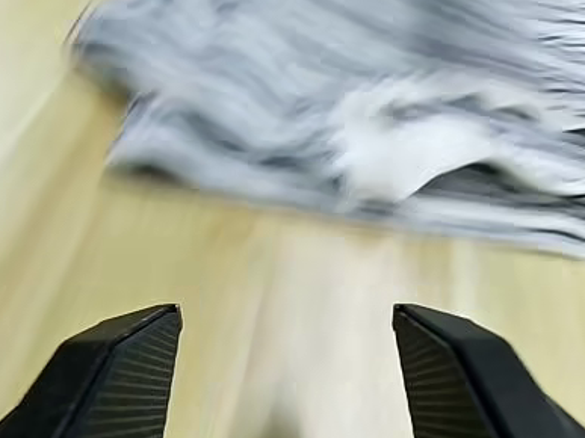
Of the spot at pixel [139, 185] and the spot at pixel [280, 367], the one farther from the camera is the spot at pixel [139, 185].
Of the spot at pixel [154, 181] and the spot at pixel [416, 52], the one nearer the lens is the spot at pixel [154, 181].
Comparing how far the spot at pixel [233, 431] and the spot at pixel [501, 233] are from the camera, the nearer is the spot at pixel [233, 431].
Taking depth into account, the spot at pixel [416, 52] and the spot at pixel [139, 185] are 15.6 centimetres apart.
From where the picture was taken, the spot at pixel [564, 339] is about 16.1 centimetres away.
